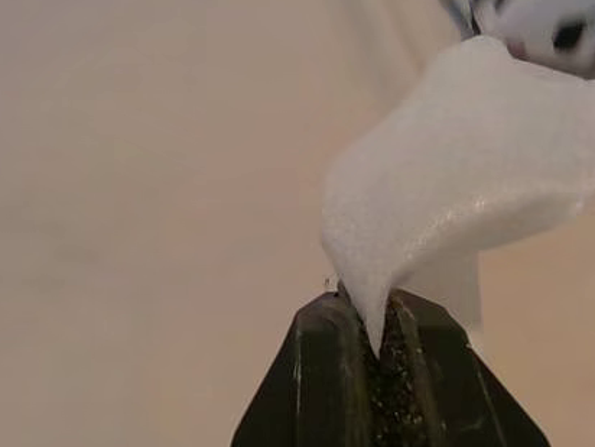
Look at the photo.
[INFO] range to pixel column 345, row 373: 2.7 inches.
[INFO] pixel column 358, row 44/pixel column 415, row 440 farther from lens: Pixel column 358, row 44.
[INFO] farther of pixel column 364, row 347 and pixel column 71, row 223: Pixel column 71, row 223.
